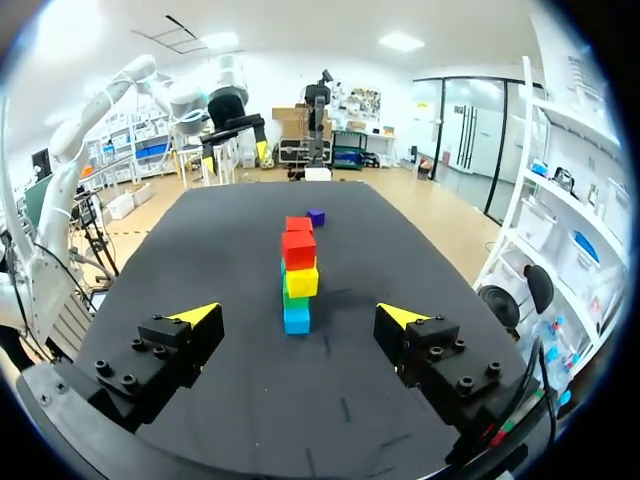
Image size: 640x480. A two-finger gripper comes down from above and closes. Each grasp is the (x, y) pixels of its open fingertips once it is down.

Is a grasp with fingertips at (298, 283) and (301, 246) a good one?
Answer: No

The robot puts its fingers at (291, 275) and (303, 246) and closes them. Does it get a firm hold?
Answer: No

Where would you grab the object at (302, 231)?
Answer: [[273, 259], [321, 259]]

